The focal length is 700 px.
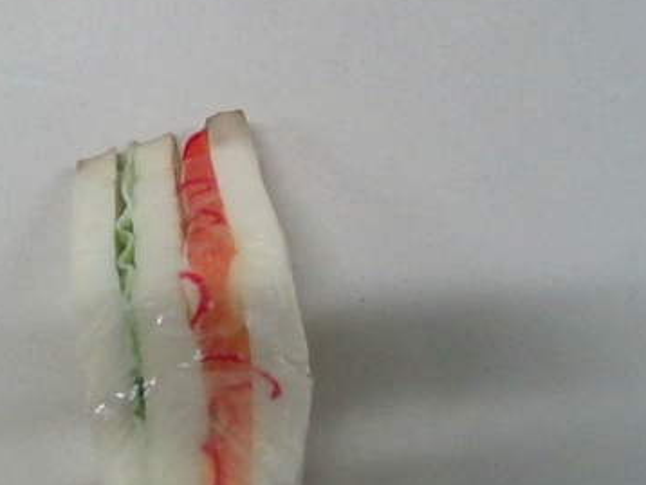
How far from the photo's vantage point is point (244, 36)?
203 millimetres

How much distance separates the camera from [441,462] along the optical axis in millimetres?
220

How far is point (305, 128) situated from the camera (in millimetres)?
208

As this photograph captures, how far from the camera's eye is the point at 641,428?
23.1 centimetres

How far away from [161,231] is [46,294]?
0.194 feet

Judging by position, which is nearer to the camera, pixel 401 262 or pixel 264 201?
pixel 264 201

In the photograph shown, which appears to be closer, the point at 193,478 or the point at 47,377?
the point at 193,478

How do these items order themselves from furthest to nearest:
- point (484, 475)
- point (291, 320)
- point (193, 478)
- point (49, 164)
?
point (484, 475) → point (49, 164) → point (291, 320) → point (193, 478)

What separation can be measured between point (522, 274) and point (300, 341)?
100 millimetres

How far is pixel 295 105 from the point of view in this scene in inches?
8.14

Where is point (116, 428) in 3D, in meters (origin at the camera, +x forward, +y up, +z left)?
(0.132, -0.036, 0.041)

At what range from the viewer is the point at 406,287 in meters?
0.215

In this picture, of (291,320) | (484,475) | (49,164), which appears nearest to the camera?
(291,320)

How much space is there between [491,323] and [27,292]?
0.460ft

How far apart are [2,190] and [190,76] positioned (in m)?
0.063

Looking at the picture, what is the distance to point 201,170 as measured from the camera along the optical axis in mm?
176

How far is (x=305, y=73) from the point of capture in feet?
0.678

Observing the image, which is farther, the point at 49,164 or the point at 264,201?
the point at 49,164

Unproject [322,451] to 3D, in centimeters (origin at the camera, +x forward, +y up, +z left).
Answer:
(21.4, -6.5, 0.1)

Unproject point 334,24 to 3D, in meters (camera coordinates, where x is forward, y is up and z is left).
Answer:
(0.207, 0.063, -0.003)

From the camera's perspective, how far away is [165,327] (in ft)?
0.468

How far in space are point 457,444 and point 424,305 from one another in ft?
0.150

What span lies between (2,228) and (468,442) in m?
0.156
